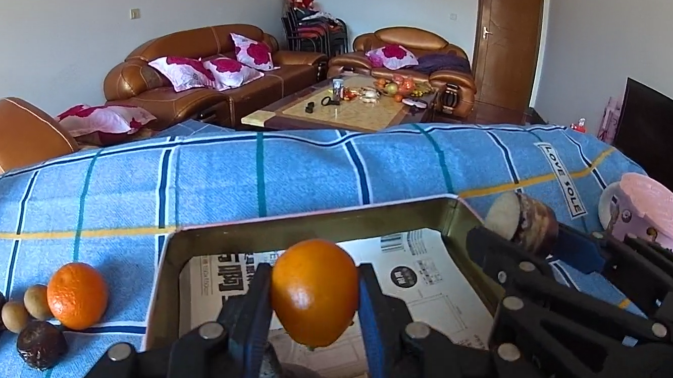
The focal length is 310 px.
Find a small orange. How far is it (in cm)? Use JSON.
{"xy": [316, 282], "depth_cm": 10.2}
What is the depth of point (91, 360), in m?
0.134
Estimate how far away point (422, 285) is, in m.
0.199
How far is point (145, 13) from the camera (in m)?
2.001
